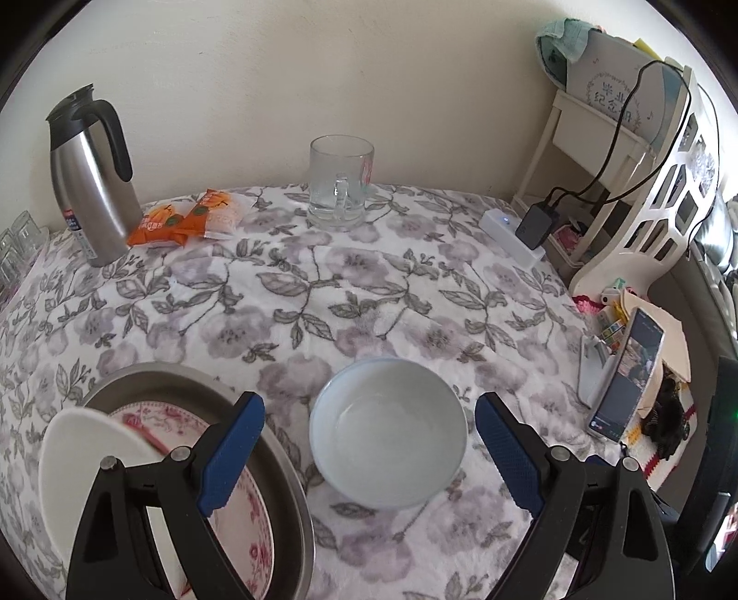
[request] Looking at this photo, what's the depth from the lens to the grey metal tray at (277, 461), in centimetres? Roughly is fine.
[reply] That's 16 centimetres.
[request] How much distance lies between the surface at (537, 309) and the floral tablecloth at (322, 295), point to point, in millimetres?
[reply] Straight line: 290 millimetres.
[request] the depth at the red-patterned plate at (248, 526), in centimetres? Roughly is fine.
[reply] It's 14 centimetres away.
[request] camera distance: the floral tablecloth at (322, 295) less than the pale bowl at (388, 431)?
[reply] Nope.
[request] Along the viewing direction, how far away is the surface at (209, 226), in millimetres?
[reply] Approximately 313 millimetres.
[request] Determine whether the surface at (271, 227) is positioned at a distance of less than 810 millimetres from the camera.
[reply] Yep.
